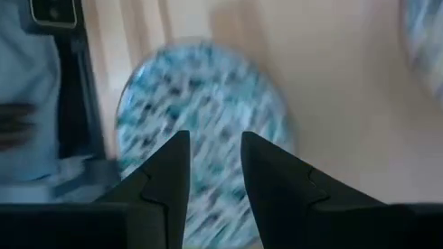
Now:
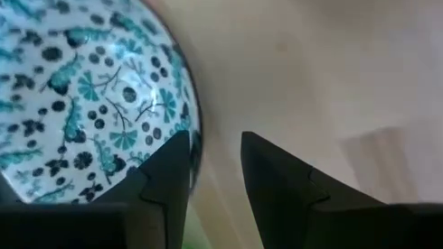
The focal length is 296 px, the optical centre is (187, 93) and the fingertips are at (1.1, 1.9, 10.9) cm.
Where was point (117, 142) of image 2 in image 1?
[208, 167]
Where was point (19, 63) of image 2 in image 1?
[151, 96]
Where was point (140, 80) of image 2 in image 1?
[237, 123]
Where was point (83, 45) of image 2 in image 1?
[199, 91]
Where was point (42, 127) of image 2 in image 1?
[154, 142]
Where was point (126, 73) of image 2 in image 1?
[227, 116]
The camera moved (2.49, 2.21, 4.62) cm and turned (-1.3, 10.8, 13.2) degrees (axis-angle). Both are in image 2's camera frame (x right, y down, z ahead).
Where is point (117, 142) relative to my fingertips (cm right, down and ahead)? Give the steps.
In image 1: (208, 167)
Lens distortion: small
Corrected for the turn = (208, 167) rotated by (1.3, -10.8, -13.2) degrees = (168, 160)
Shift in x = 168 - 117 = 51 px
Pixels from centre = 168 - 187 = -19 px
Depth = (focal length * move right - pixels from centre * move ahead) / shift = (296 * 2.49 - (-19) * 4.62) / 51 = (737.04 - (-87.78)) / 51 = 824.82 / 51 = 16.2 cm
Right of the camera = (x - centre x) * depth / focal length = (117 - 187) * 16.2 / 296 = -3.8 cm
Down from the camera = (y - centre y) * depth / focal length = (142 - 93) * 16.2 / 296 = 2.7 cm
From the fingertips = (right, down, depth) - fingertips = (-3.8, 2.7, 16.2) - (1.1, 1.9, 10.9) = (-4.9, 0.8, 5.3) cm
Is that point where the fingertips would close? no
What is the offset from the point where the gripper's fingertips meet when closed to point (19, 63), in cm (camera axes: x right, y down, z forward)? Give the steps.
In image 1: (151, 96)
Lens distortion: small
Corrected for the turn = (151, 96) rotated by (1.3, -10.8, -13.2) degrees = (94, 104)
Shift in x = 94 - 19 = 75 px
Pixels from centre = 94 - 187 = -93 px
Depth = (focal length * move right - pixels from centre * move ahead) / shift = (296 * 2.49 - (-93) * 4.62) / 75 = (737.04 - (-429.66)) / 75 = 1166.7 / 75 = 15.6 cm
Right of the camera = (x - centre x) * depth / focal length = (19 - 187) * 15.6 / 296 = -8.9 cm
Down from the camera = (y - centre y) * depth / focal length = (63 - 93) * 15.6 / 296 = -1.6 cm
From the fingertips = (right, down, depth) - fingertips = (-8.9, -1.6, 15.6) - (1.1, 1.9, 10.9) = (-10.0, -3.5, 4.7) cm
Is that point where the fingertips would close? no
